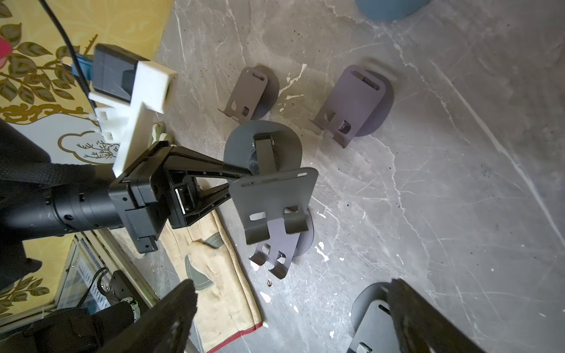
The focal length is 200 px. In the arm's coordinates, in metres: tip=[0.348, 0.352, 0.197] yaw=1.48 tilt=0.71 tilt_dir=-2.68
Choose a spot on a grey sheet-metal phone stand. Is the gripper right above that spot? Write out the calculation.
Grey sheet-metal phone stand: at (356, 108)
Spot straight below the gripper: (346, 236)
Offset right in the picture: about 0.021 m
Offset up in the picture: about 0.148 m
Picture right, in the arm's axes = (cos(yaw), sin(yaw)) = (cos(1.48), sin(1.48)) = (0.091, 0.996)
Picture up, in the arm's axes = (-sin(yaw), cos(yaw)) = (-0.996, 0.091)
Move = offset right * picture right + offset up * picture up = 0.021 * (0.091, 0.996) + 0.148 * (-0.996, 0.091) = (-0.145, 0.034) m
Goal = tip + move = (0.348, 0.352) + (-0.145, 0.034) = (0.203, 0.386) m
Length of the move = sqrt((-0.145)^2 + 0.034^2) = 0.149 m
Lined up (within 0.02 m)? 0.149 >= 0.02, so no
